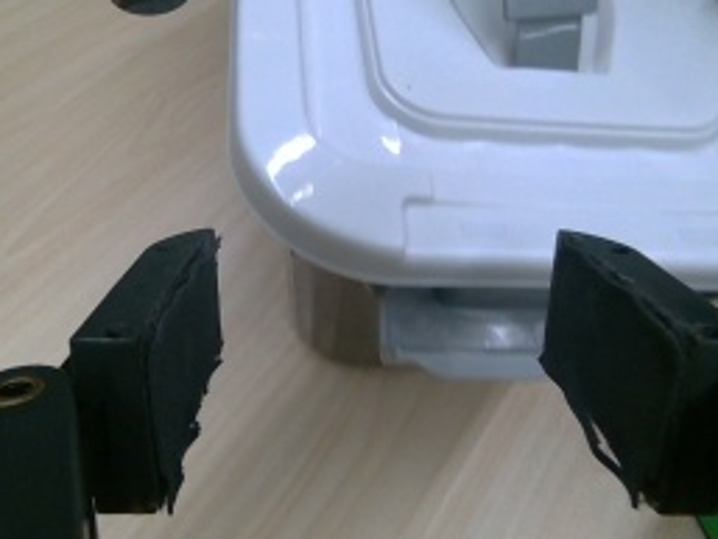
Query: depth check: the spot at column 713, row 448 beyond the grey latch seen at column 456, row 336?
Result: no
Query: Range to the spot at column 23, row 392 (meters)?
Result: approximately 0.065 m
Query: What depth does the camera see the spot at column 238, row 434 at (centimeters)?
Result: approximately 23.7 cm
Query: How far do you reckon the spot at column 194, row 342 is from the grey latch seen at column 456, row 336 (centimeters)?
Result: approximately 8.6 cm
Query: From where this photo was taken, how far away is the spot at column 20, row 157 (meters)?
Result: approximately 0.283 m
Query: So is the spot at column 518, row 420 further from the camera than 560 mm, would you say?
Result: no
